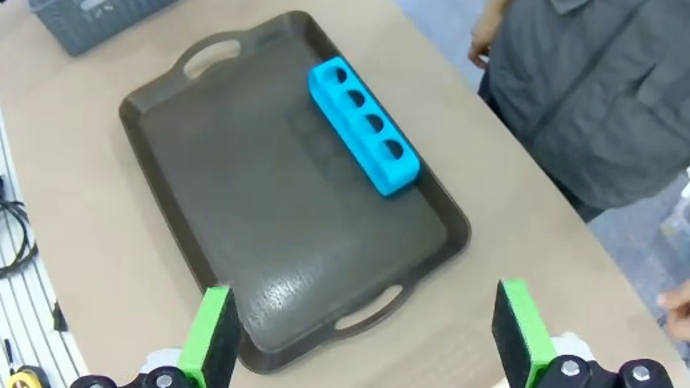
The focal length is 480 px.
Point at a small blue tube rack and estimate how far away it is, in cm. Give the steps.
Pixel: (362, 124)
Edges: (319, 65), (407, 185)
Apparent size = √((407 − 319)² + (185 − 65)²) = 149 px
Real size ≈ 17.4 cm
Distance from the camera = focal length × real size / apparent size = 480 × 17.4 / 149 = 56.1 cm
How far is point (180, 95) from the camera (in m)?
0.61
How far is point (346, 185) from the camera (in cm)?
56.0
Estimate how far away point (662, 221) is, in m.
1.46
